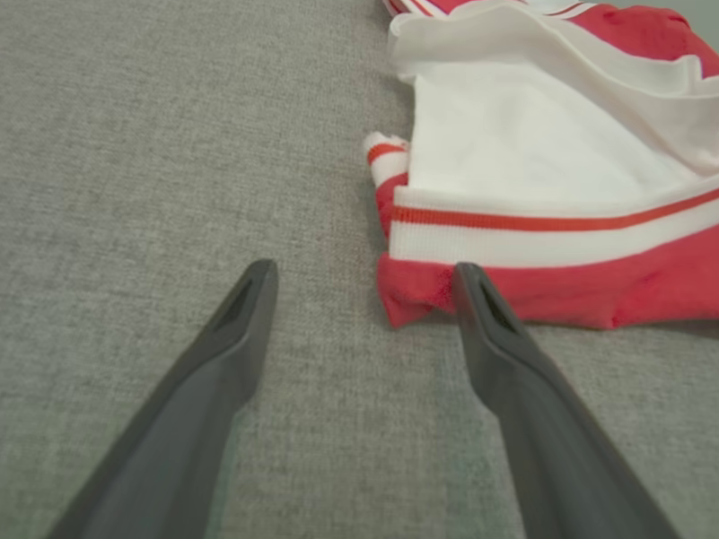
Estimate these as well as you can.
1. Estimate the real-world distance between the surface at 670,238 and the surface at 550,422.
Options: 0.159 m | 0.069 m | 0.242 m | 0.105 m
0.105 m
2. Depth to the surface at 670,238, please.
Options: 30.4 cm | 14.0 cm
14.0 cm
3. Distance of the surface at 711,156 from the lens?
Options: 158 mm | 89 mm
158 mm
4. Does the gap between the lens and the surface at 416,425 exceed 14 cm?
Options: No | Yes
No
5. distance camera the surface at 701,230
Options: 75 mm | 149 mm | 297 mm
149 mm
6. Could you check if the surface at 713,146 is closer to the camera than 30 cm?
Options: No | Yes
Yes
